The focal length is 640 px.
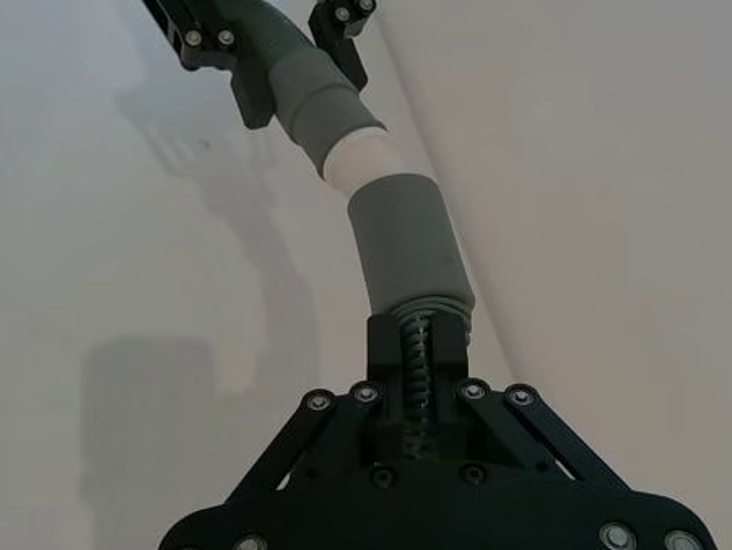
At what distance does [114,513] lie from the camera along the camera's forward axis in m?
0.23

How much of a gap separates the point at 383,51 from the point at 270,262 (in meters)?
0.30

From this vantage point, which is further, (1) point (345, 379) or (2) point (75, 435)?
(1) point (345, 379)

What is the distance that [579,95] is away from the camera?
0.46m

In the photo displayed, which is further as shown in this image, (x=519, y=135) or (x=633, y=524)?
(x=519, y=135)

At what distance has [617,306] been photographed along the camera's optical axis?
427mm

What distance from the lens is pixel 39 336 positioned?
0.826 feet

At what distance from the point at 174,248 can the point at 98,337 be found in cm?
5.9

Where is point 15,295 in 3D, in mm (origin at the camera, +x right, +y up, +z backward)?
(-137, -8, -255)

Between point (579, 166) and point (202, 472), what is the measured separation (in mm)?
337

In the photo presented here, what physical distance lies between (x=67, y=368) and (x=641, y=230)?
1.148 ft

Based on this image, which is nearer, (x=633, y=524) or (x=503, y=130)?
(x=633, y=524)

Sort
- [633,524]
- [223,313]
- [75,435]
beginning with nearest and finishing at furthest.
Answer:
1. [633,524]
2. [75,435]
3. [223,313]

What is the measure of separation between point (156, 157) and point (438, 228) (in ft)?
0.67

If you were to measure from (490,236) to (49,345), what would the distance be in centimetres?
31.8

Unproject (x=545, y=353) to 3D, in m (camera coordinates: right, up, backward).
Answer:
(0.124, -0.054, -0.438)

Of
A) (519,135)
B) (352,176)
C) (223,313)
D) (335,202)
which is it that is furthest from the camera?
(519,135)

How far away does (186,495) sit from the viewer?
251mm

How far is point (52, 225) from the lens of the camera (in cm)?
27.8

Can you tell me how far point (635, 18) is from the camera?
429mm

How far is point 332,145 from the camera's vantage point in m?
0.19

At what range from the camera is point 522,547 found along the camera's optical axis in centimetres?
10.4

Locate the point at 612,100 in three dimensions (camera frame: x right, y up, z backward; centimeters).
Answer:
(17.4, 12.4, -44.1)
